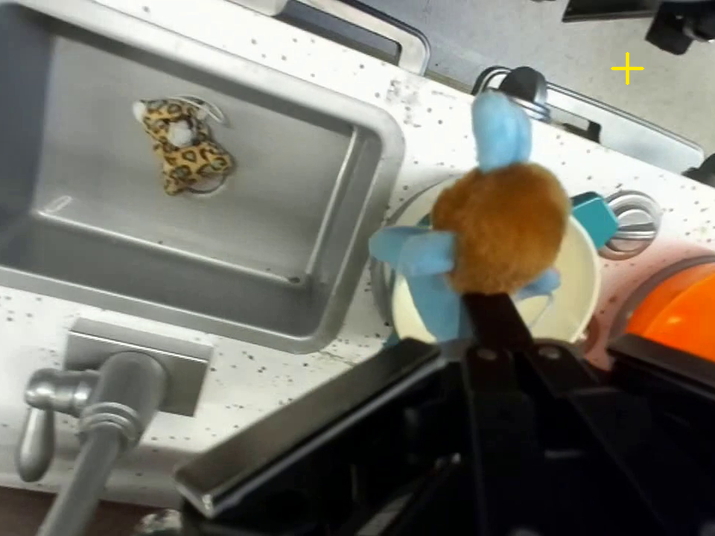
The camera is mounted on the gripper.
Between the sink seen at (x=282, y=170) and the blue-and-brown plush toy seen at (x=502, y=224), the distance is 28 cm.
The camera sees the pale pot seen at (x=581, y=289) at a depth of 33 cm.
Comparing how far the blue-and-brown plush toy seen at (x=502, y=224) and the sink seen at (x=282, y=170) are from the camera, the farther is the sink.
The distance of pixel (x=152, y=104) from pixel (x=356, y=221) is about 15 cm.
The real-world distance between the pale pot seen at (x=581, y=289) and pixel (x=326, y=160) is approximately 20 cm.
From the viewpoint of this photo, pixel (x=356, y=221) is 37 cm away.
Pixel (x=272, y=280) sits 44 cm from the camera.
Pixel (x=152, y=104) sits 37 cm from the camera.
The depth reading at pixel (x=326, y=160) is 41 cm.
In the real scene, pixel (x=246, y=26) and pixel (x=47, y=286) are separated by 21 cm, point to point.
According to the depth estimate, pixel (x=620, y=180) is 37 cm from the camera.
